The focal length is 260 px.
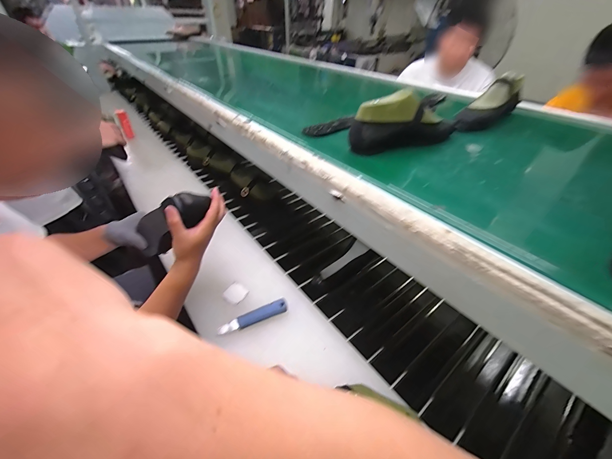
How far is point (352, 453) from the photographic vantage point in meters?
0.10

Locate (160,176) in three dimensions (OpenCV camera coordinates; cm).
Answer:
(-63.1, -22.9, 115.1)

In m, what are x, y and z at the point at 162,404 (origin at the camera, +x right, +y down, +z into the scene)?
(-0.044, 0.054, 0.081)

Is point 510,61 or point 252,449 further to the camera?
point 510,61

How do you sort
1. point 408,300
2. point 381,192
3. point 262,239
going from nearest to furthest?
point 381,192
point 408,300
point 262,239

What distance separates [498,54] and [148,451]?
260.1cm

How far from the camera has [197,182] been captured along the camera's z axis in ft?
4.02

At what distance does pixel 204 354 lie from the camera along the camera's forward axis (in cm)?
9.7

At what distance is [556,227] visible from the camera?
1.197 ft

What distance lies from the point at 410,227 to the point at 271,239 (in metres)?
0.60

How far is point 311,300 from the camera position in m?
0.70

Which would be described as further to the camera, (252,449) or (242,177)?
(242,177)

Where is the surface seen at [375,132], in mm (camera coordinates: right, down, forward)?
(134, -188, 512)

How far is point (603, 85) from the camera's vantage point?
2.971ft

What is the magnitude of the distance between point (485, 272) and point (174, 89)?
3.781ft

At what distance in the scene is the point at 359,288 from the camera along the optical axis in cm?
71.0

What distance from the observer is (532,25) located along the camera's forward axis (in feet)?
5.44

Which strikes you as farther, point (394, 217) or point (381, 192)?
point (381, 192)

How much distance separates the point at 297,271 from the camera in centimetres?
78.4

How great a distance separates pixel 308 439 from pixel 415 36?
114.60 inches

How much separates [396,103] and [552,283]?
38.2cm

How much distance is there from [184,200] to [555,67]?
7.771ft

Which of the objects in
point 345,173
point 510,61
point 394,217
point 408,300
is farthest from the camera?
point 510,61
